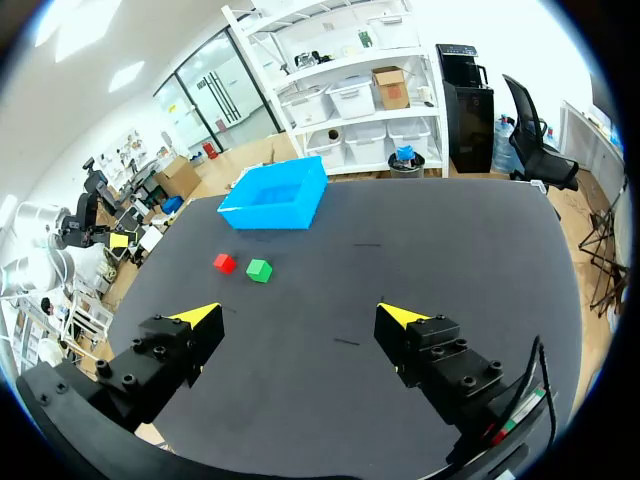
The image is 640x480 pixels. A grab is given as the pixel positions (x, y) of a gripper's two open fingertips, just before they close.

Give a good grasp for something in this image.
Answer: [[218, 275], [235, 255]]

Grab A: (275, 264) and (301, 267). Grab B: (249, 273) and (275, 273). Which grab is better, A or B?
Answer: B

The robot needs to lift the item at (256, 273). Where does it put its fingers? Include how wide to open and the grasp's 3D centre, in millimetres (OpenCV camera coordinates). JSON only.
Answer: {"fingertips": [[251, 290], [265, 257]], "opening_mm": 71, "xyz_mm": [-90, 74, 378]}

